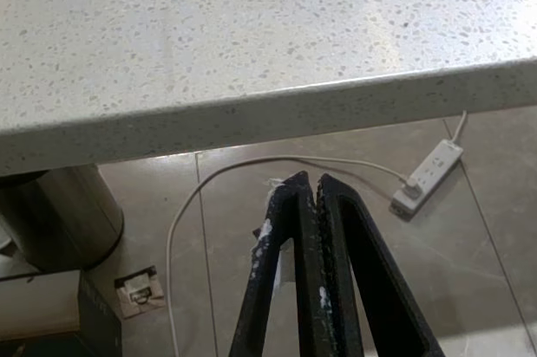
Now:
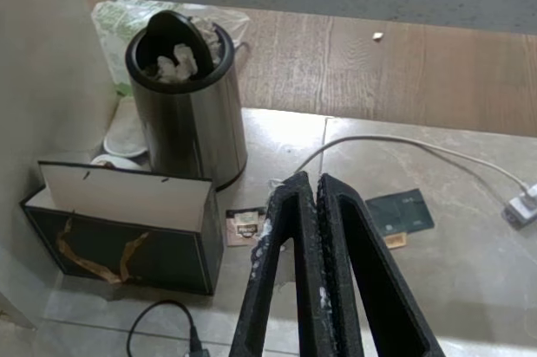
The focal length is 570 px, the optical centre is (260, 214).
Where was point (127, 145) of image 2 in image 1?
out of view
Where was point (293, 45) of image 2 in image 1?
hidden
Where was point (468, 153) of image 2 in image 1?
[343, 155]
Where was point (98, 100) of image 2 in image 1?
out of view
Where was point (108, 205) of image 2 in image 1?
out of view
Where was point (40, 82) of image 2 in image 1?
out of view
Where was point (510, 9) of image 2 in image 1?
[274, 117]
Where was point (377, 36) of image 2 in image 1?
hidden
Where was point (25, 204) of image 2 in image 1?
out of view
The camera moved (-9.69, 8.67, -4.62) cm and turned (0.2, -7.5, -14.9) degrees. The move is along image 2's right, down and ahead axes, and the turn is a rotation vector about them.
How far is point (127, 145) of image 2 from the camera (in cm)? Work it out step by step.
Match in image 1: out of view, so can't triangulate
Depth ~ 128.9 cm
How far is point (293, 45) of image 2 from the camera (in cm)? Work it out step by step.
Match in image 1: hidden, so can't triangulate
Depth ~ 168.7 cm
